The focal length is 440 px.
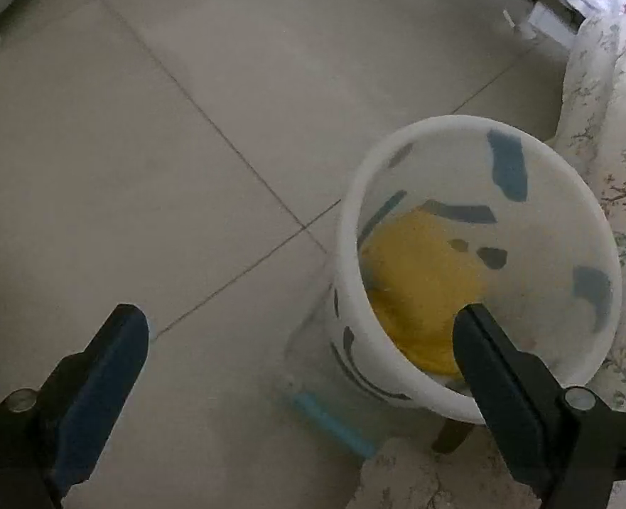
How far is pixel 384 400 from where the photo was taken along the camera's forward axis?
34.1cm

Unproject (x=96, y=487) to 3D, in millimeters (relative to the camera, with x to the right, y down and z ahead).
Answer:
(-234, 270, 395)

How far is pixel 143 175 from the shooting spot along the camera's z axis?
0.53 m

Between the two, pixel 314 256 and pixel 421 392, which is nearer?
pixel 421 392

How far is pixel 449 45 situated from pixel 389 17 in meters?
0.12

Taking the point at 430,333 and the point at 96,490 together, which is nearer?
the point at 430,333

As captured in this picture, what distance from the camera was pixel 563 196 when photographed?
0.26 metres

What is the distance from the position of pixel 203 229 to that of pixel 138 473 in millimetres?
299

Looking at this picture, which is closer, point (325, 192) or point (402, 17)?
point (325, 192)

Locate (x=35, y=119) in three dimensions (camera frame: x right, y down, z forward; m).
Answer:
(-0.411, -0.185, 0.525)

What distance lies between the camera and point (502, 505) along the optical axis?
0.739 ft

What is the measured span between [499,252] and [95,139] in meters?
0.52

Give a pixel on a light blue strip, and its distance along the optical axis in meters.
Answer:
(327,419), 0.346 meters

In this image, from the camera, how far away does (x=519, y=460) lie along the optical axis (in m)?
0.07

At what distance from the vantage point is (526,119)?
0.67 m

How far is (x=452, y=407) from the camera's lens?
0.624ft

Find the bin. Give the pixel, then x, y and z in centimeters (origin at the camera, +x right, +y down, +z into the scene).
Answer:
[465,132], at (9.7, -7.4, 25.5)

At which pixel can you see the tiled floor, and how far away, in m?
[175, 111], 0.564 m

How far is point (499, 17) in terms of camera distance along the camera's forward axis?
76.2 centimetres

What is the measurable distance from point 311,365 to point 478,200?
18.7 centimetres
